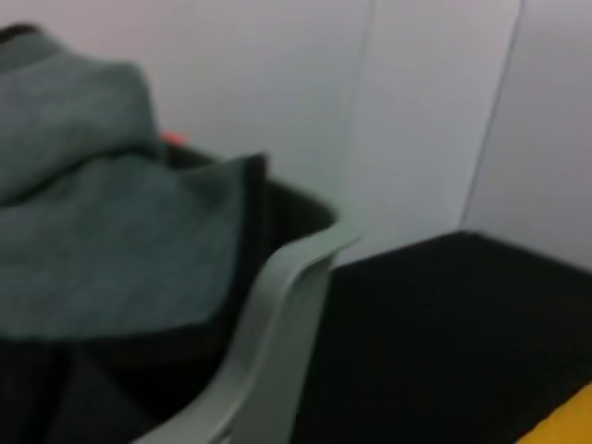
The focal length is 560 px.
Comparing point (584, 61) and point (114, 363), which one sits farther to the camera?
point (584, 61)

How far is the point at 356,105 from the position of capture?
0.626m

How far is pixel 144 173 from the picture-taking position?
0.690 ft

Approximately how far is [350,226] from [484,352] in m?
0.425

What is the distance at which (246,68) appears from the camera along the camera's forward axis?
1.637ft

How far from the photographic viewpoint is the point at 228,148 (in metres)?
0.513

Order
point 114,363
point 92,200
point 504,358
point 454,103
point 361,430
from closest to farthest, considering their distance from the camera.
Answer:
1. point 114,363
2. point 92,200
3. point 361,430
4. point 504,358
5. point 454,103

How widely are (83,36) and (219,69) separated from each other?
0.119 metres

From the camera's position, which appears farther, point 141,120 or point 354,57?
point 354,57

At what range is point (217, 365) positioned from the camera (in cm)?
14.0

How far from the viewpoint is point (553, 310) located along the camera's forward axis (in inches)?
26.84

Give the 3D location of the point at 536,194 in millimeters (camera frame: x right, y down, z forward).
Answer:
(384, -46, 884)

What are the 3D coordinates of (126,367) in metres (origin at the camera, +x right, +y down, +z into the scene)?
(-0.038, 0.033, 0.131)

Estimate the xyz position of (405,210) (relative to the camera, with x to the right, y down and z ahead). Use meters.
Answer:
(0.162, -0.020, 0.789)

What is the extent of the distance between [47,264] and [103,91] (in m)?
0.081

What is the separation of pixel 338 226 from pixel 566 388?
43.3cm

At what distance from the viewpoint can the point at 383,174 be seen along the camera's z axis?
0.713 meters

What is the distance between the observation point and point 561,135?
0.853 m

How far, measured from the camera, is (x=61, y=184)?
0.189 metres

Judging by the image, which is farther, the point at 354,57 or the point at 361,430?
the point at 354,57

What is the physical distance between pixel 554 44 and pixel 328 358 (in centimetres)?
63.3

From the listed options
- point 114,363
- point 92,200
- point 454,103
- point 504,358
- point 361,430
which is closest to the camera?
point 114,363

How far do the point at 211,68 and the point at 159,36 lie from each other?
5.4cm
